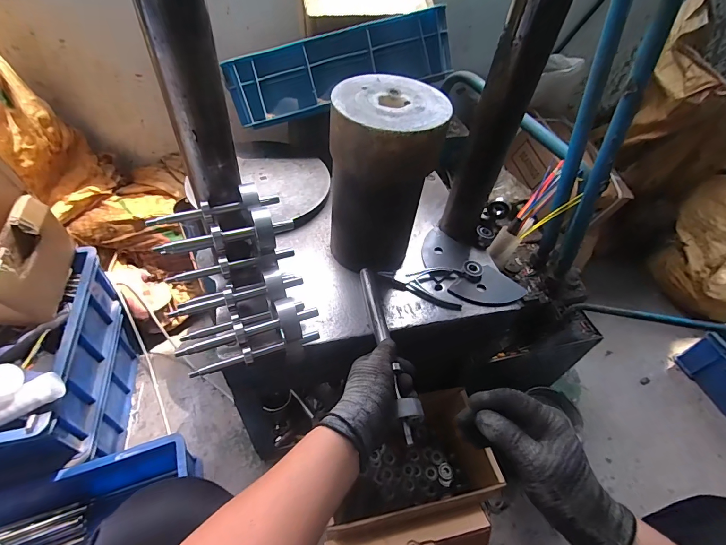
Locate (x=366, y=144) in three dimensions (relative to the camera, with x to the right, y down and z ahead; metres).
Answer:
(0.004, -0.145, 0.430)

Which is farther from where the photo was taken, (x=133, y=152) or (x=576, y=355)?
(x=133, y=152)

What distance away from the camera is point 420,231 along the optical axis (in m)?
0.688

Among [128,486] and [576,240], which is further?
[128,486]

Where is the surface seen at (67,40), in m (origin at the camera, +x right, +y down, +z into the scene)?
(-0.657, -0.516, 0.835)

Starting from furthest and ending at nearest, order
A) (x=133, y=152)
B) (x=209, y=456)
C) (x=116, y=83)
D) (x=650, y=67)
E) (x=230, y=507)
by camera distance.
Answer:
(x=133, y=152) > (x=116, y=83) > (x=209, y=456) > (x=650, y=67) > (x=230, y=507)

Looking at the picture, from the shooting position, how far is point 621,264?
55.79 inches

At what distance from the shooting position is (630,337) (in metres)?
1.145

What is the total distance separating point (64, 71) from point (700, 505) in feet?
4.521

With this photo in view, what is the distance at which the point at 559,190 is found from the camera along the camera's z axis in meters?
0.674

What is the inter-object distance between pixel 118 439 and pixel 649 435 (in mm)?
1267

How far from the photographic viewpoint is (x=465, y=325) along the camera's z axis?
0.757 metres

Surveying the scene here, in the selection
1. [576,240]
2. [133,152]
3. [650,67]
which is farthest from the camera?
[133,152]

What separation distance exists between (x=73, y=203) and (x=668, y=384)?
1.644 m

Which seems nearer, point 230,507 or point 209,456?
point 230,507

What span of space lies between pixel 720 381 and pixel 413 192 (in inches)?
42.97

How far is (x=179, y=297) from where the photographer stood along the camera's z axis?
38.81 inches

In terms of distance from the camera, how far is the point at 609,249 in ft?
4.628

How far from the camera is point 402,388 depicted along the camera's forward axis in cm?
46.3

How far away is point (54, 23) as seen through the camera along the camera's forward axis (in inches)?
31.90

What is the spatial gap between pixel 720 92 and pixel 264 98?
0.995 m

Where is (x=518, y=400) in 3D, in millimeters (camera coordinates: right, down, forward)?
(150, 123, 358)

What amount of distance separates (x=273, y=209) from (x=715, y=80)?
3.296ft
